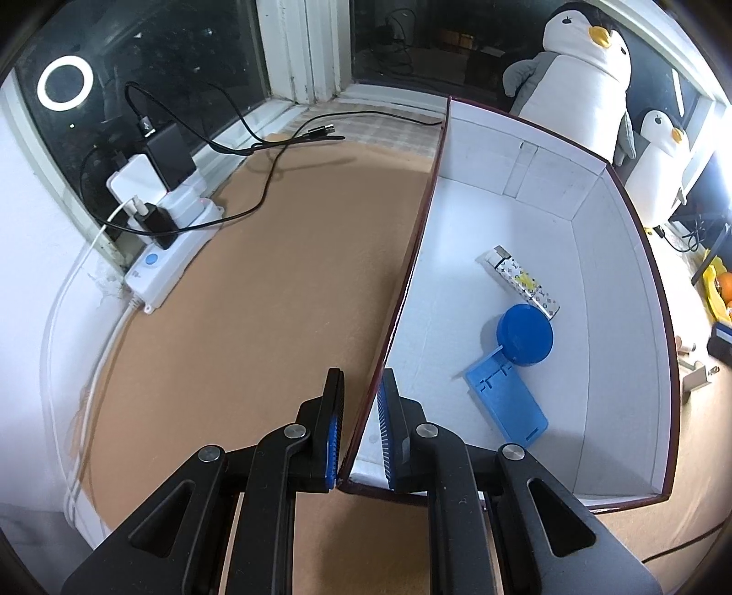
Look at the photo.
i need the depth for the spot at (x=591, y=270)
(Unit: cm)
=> About 21.3 cm
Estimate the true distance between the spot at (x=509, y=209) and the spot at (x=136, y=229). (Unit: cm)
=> About 38.7 cm
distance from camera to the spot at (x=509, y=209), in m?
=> About 0.271 m
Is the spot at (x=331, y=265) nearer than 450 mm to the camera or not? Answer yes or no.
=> Yes
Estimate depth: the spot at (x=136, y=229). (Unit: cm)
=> About 19.6 cm
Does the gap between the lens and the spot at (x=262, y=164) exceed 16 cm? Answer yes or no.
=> Yes
